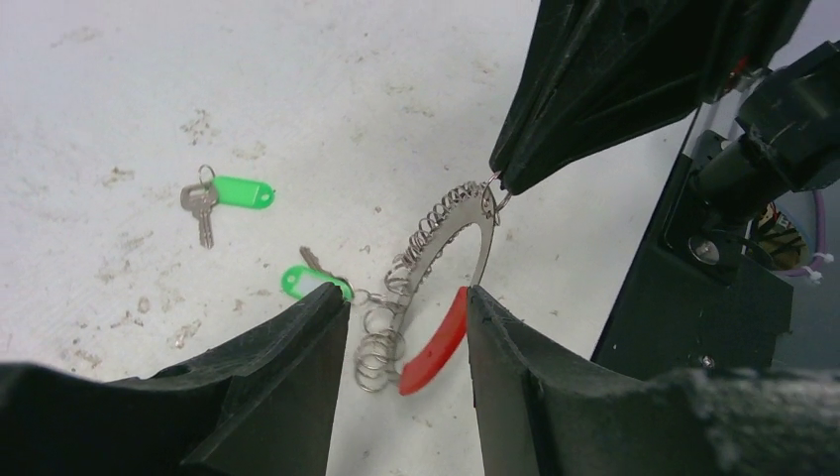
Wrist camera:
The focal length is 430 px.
If this image were split down the middle into two tiles, which tile would hold the green tag located at (249, 193), right or left?
left
Suppose the green tag located at (249, 193) was accidentally set down in the curved red segment's spot. To return it, should it go left or right in this view?
left
